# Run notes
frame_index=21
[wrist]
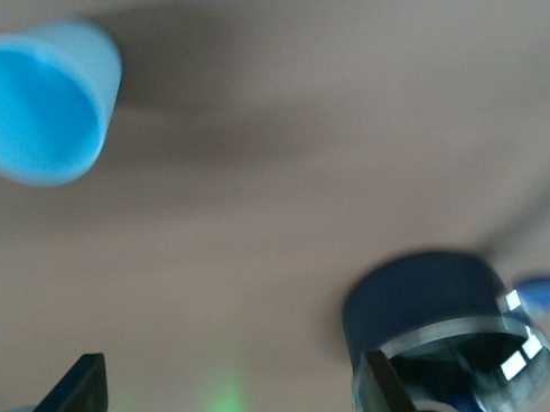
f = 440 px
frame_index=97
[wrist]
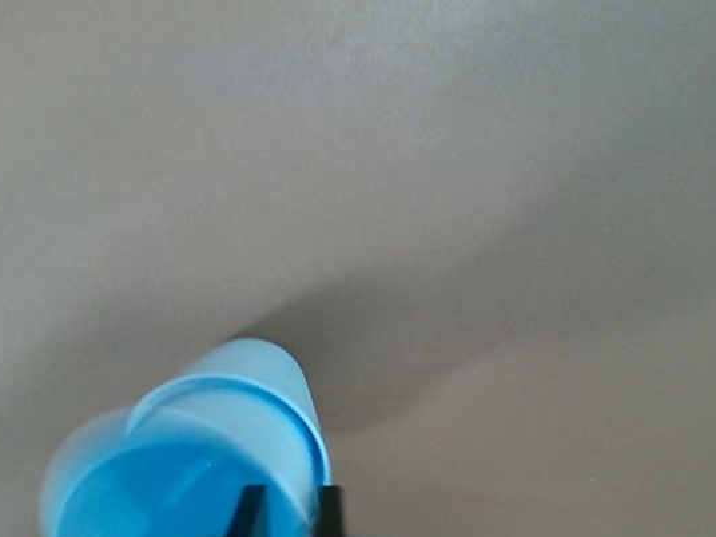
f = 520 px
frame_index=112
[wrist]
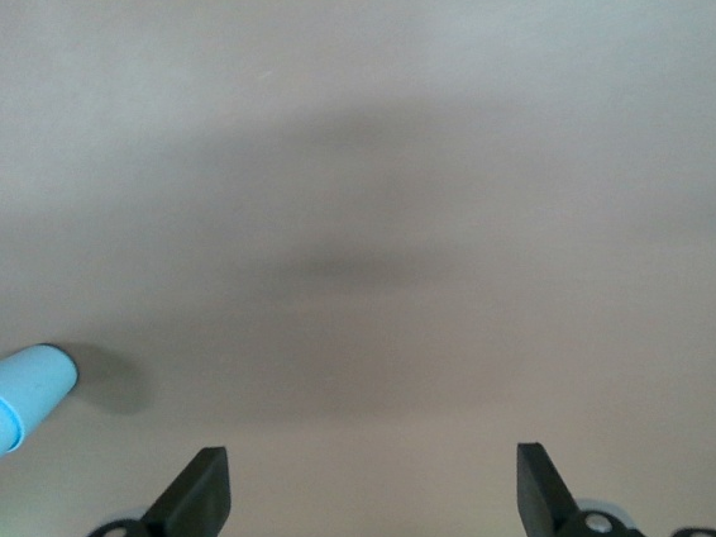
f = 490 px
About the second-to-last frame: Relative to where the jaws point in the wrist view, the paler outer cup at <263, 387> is 3.5 cm up.
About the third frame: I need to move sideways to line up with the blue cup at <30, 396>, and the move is 32.6 cm left.
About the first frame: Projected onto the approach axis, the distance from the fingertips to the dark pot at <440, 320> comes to 16.2 cm.
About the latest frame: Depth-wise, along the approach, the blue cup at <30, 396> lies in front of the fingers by 26.8 cm.
